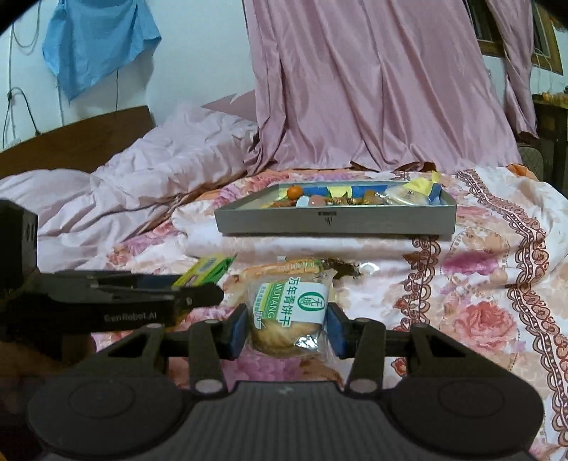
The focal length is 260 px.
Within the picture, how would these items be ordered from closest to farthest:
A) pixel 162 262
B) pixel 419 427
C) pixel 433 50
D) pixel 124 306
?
pixel 419 427
pixel 124 306
pixel 162 262
pixel 433 50

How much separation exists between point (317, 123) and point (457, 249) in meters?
0.879

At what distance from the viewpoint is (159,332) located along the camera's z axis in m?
0.081

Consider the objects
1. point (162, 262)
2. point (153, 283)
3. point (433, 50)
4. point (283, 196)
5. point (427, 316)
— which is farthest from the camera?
point (433, 50)

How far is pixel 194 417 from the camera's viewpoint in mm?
43

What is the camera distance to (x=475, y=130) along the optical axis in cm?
72.8

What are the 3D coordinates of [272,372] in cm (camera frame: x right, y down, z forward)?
(-1.5, 13.1, 25.2)

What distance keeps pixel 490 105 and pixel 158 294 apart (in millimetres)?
1204

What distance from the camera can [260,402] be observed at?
0.051 m

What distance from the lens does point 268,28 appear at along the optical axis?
89.7 centimetres

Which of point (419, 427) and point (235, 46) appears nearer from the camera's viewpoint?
point (419, 427)

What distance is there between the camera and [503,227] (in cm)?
28.2

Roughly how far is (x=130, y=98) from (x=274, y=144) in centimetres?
126.2

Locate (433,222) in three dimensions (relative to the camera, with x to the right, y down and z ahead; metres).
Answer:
(0.178, -0.029, 0.284)

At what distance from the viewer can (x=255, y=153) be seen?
1.078 metres

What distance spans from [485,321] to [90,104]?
78.39 inches

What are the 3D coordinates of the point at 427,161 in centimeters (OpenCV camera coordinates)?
(46.5, -28.1, 75.0)

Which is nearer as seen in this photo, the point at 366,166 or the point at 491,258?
the point at 491,258

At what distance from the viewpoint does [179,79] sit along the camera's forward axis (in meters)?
1.394

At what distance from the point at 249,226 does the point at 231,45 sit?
55.86 inches

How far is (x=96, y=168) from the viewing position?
1.164 metres

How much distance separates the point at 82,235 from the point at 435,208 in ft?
2.434

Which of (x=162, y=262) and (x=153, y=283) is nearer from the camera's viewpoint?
(x=153, y=283)
